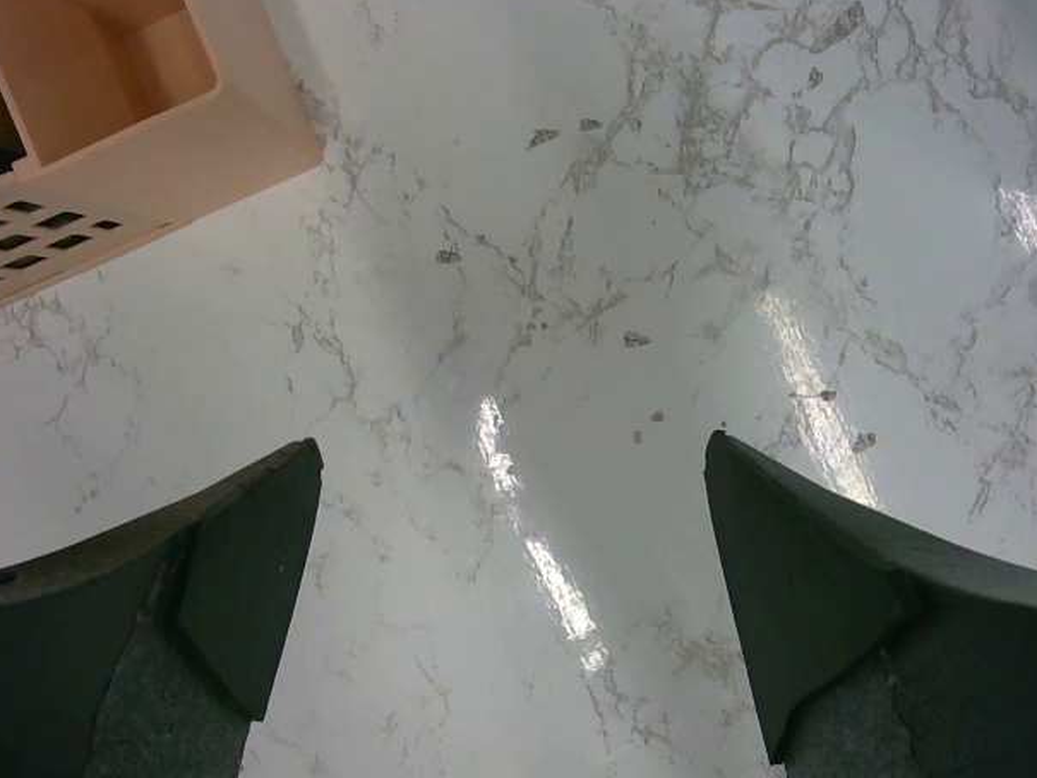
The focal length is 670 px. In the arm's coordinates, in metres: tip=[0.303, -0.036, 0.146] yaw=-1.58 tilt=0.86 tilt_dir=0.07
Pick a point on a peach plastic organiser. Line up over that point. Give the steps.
Peach plastic organiser: pixel (139, 65)
Where the gripper would land: (541, 404)
Gap right in the picture ~ -0.167 m
Gap up in the picture ~ 0.142 m
Picture right, in the arm's axes = (cos(yaw), sin(yaw)) = (cos(-1.58), sin(-1.58)) = (-0.009, -1.000)
Picture up, in the arm's axes = (-sin(yaw), cos(yaw)) = (1.000, -0.009)
Move = gap right * picture right + gap up * picture up = -0.167 * (-0.009, -1.000) + 0.142 * (1.000, -0.009) = (0.144, 0.166) m
Target = tip + move = (0.303, -0.036) + (0.144, 0.166) = (0.447, 0.130) m
Distance to move = sqrt(0.144**2 + 0.166**2) = 0.220 m
Already lined up (within 0.02 m)? 0.220 >= 0.02, so no
